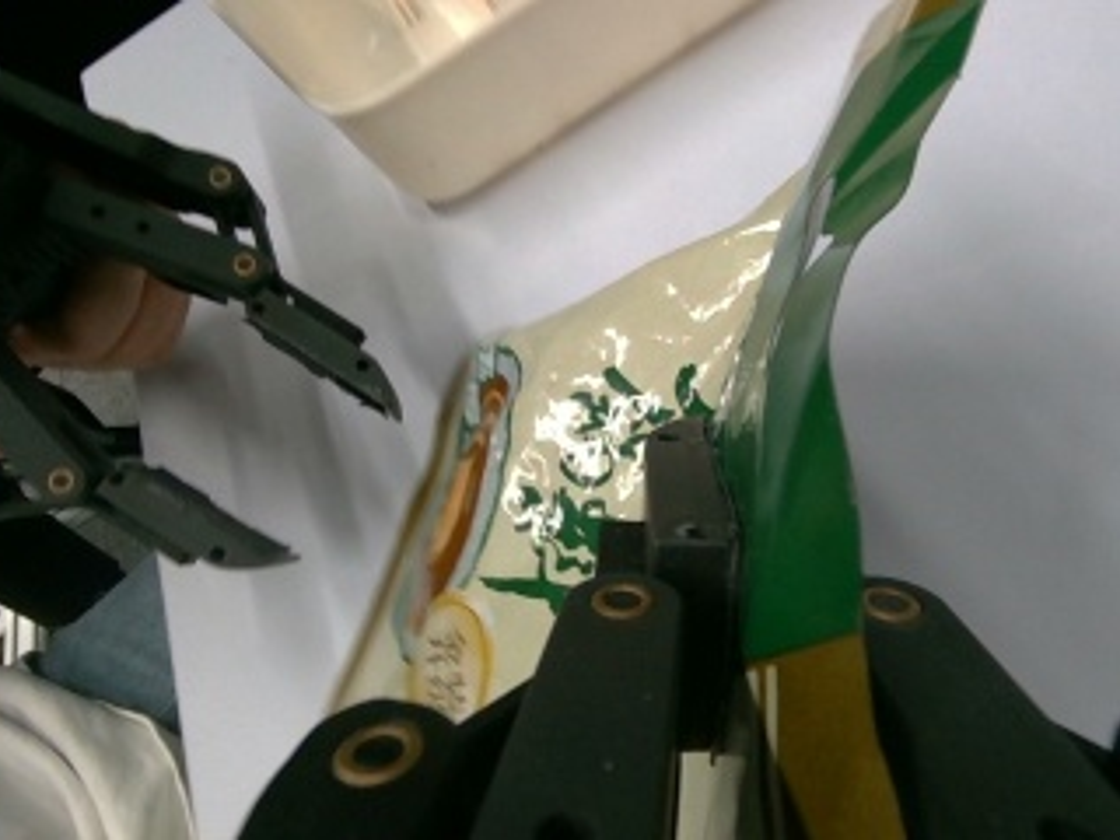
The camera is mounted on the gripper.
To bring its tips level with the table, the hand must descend 6 centimeters.
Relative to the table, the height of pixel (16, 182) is 9 centimeters.
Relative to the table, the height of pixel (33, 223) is 9 centimeters.
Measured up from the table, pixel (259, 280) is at 6 centimeters.
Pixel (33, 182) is 9 centimeters above the table.
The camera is 16 centimeters above the table.
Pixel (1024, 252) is 0 centimeters above the table.
